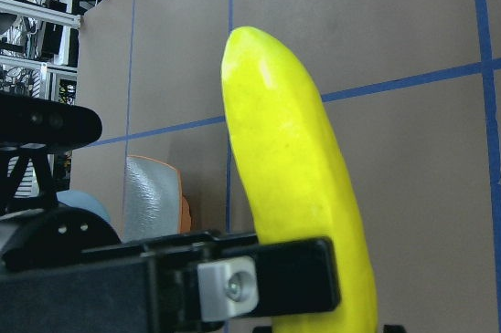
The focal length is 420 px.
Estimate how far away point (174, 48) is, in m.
0.877
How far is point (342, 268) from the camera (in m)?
0.134
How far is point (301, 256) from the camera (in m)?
0.128
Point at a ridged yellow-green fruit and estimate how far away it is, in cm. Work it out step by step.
Pixel: (289, 160)
Endpoints: (247, 196), (347, 173)
Size in the image = √((347 − 247)² + (196 − 173)²) = 103 px
Real size ≈ 3.7 cm
Distance from the camera = focal length × real size ÷ size in the image = 420 × 3.7 ÷ 103 = 15.1 cm
